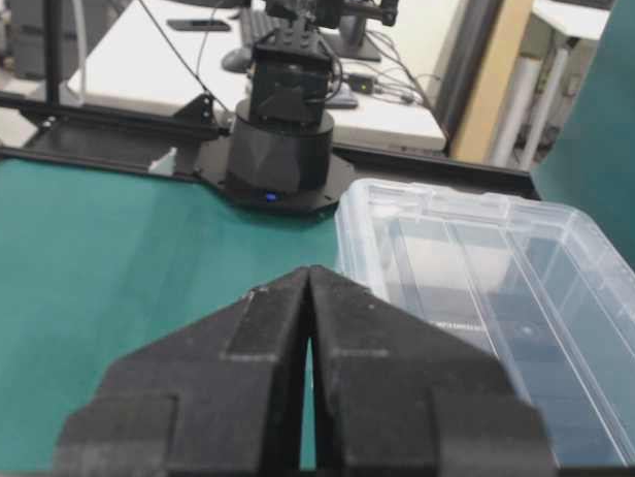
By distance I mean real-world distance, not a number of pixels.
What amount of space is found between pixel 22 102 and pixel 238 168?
36.3cm

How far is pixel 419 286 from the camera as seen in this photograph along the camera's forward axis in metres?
0.49

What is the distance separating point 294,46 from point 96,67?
569 millimetres

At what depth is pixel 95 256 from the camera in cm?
66.3

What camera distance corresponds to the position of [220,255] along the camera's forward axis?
69.5cm

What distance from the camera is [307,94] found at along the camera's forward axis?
0.75m

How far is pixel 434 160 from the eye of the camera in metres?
0.96

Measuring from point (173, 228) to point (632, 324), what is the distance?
470 millimetres

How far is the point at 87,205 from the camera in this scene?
74.7 centimetres

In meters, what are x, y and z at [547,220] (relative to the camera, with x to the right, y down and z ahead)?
(0.171, -0.013, 0.499)

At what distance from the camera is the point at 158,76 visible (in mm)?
1167

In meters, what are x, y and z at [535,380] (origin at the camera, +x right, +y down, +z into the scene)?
(0.149, 0.097, 0.458)

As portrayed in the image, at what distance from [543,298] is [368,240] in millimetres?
168

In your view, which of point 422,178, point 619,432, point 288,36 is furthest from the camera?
point 422,178

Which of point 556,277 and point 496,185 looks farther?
point 496,185

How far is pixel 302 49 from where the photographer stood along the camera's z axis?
733mm

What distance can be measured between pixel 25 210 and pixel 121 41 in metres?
0.69

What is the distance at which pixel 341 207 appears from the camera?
47.0 centimetres

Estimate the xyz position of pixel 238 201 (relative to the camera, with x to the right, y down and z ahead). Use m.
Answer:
(-0.091, -0.042, 0.770)

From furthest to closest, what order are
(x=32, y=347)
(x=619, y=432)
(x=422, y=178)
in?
(x=422, y=178) > (x=32, y=347) > (x=619, y=432)

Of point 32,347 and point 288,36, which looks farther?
point 288,36

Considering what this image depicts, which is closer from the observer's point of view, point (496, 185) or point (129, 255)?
point (129, 255)

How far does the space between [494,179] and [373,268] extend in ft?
1.98
